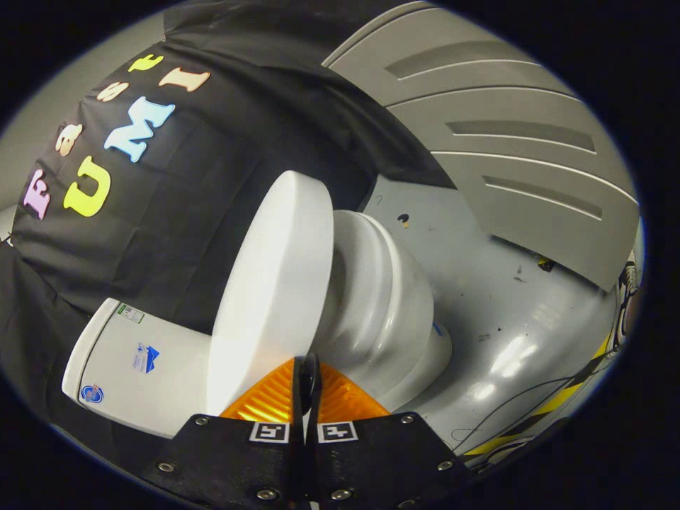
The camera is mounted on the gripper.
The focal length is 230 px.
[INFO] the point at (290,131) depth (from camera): 87.2 centimetres
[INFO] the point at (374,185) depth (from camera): 101.2 centimetres
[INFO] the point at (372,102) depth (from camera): 74.3 centimetres
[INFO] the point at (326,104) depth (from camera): 82.8 centimetres
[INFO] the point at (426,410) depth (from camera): 36.7 centimetres
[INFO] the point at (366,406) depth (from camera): 8.0 centimetres
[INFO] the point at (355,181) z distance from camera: 105.5 centimetres
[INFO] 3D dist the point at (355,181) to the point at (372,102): 44.8 centimetres
